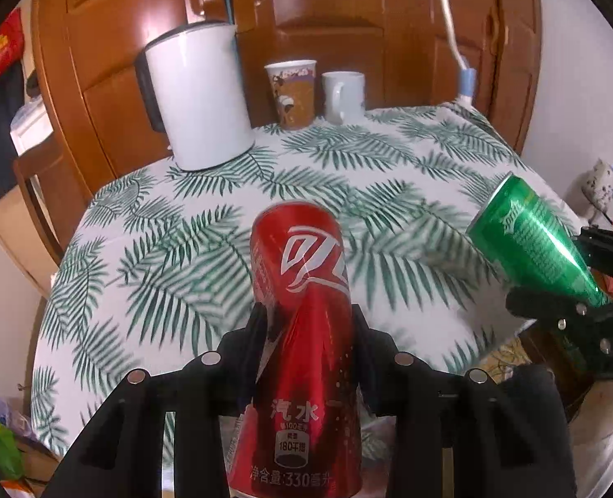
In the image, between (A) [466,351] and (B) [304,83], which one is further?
(B) [304,83]

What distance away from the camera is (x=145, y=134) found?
15.32 inches

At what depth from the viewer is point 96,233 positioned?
0.294m

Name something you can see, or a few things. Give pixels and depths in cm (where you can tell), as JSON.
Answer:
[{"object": "printed paper cup", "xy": [293, 94], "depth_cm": 37.1}, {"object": "palm-leaf cloth", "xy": [226, 229], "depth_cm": 26.0}, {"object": "white mug", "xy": [344, 96], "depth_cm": 39.9}, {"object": "white kettle", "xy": [198, 105], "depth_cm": 29.2}, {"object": "dented red soda can", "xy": [303, 311], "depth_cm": 9.6}, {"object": "green can", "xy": [528, 245]}]

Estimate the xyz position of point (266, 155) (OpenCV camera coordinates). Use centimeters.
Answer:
(-6.2, -14.4, 37.0)

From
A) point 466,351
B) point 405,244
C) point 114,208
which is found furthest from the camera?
point 114,208

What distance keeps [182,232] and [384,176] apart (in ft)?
0.832

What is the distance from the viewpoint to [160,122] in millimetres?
359

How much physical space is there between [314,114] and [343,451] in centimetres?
47.7

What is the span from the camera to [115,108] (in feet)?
1.076

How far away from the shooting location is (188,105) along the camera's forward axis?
0.943 ft

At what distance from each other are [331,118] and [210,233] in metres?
0.322

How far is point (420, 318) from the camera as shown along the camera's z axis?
174mm

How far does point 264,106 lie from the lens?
442 mm

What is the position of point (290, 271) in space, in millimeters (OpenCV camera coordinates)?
(-7, 10, 110)

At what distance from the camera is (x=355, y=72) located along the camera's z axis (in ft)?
1.366

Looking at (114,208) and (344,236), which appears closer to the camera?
(344,236)

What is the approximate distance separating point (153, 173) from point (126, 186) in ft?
0.205
